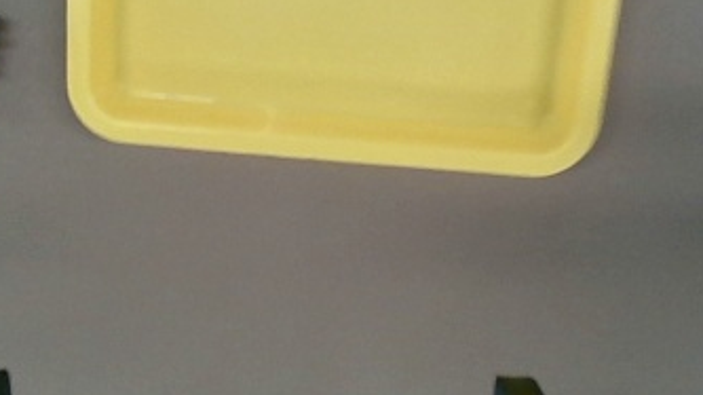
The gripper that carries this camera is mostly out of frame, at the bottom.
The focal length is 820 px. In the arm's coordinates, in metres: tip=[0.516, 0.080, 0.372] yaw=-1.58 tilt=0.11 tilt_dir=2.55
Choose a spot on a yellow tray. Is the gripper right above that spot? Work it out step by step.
Yellow tray: pixel (353, 140)
Spot straight below the gripper: (328, 67)
Offset right in the image ≈ 0.016 m
Offset up in the image ≈ -0.042 m
Image right, in the arm's axes = (cos(yaw), sin(yaw)) = (cos(-1.58), sin(-1.58)) = (-0.009, -1.000)
Image up, in the arm's axes = (-sin(yaw), cos(yaw)) = (1.000, -0.009)
Move = offset right × image right + offset up × image up = 0.016 × (-0.009, -1.000) + (-0.042) × (1.000, -0.009) = (-0.042, -0.016) m
New position = tip + move = (0.516, 0.080) + (-0.042, -0.016) = (0.474, 0.064) m
Distance to move = √((-0.042)² + (-0.016)²) = 0.045 m
Lined up (within 0.02 m)? 0.045 ≥ 0.02, so no
